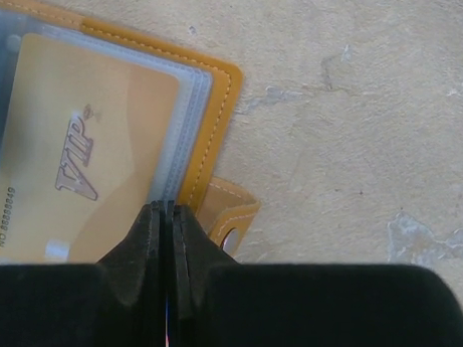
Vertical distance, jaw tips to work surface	19 mm
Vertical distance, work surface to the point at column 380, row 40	0 mm
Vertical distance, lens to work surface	152 mm
